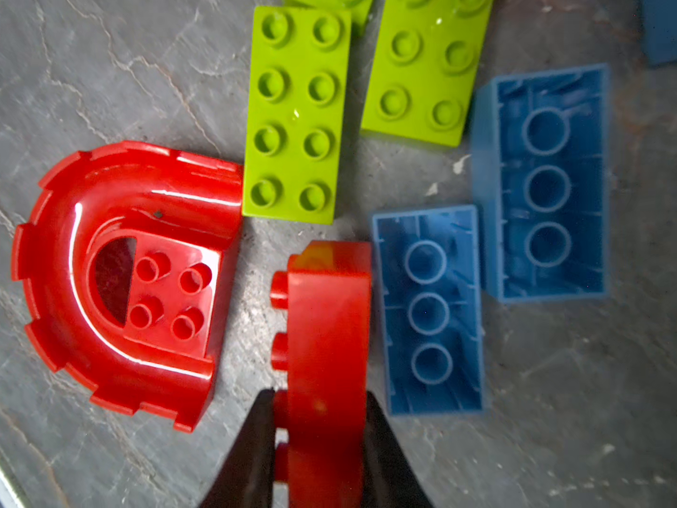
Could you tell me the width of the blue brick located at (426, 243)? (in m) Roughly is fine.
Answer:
0.03
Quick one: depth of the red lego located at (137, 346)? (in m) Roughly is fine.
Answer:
0.13
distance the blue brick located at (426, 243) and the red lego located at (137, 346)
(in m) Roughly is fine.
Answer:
0.12
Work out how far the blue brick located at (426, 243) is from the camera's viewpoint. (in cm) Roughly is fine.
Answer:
10
